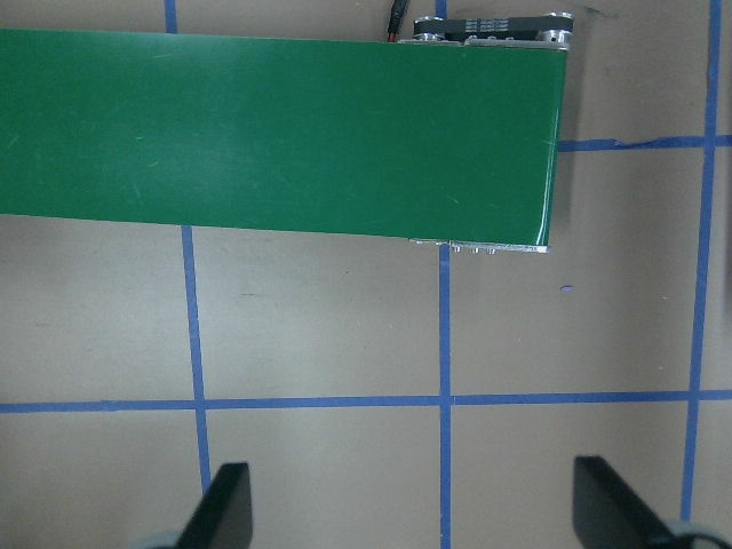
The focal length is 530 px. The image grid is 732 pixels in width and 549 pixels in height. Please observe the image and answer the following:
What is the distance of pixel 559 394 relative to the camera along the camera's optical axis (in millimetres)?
523

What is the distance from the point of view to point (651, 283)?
503mm

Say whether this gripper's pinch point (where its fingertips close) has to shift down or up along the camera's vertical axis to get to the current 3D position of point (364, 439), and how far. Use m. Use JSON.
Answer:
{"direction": "down", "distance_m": 0.111}

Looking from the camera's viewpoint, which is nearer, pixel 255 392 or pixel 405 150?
pixel 405 150

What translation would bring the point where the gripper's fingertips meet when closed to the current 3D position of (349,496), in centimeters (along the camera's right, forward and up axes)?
(-3.5, 38.7, -17.4)

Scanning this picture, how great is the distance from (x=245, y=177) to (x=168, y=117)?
0.258 feet

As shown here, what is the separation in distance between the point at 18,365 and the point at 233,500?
52.6 centimetres

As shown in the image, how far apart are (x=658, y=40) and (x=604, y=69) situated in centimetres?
5.2

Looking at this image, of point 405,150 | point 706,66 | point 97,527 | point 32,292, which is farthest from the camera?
point 97,527

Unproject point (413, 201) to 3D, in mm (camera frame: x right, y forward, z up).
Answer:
(33, 427, 56)

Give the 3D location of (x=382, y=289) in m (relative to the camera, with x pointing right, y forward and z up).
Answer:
(0.009, 0.512, -0.018)

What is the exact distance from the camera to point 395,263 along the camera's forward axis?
19.99 inches

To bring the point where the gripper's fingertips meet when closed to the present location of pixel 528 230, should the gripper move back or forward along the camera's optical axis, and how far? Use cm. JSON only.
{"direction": "forward", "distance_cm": 26.7}

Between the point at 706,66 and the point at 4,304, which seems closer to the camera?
the point at 706,66

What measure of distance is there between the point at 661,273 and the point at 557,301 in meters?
0.100

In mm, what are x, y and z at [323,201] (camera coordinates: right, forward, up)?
(-40, 430, 56)

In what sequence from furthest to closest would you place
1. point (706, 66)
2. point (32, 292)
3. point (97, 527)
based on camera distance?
point (97, 527) > point (32, 292) > point (706, 66)

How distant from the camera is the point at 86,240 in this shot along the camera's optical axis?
51.4 cm

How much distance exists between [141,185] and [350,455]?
0.326 metres

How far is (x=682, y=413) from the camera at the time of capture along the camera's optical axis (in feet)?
1.711

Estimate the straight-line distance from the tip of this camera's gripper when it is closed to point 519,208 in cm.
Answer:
30.7

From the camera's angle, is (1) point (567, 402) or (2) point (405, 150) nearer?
(2) point (405, 150)

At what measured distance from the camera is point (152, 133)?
1.408 ft

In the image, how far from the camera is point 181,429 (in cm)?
54.1

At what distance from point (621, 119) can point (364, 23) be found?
24.9 cm

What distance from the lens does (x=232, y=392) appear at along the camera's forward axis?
0.533m

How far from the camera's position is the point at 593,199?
49.3 centimetres
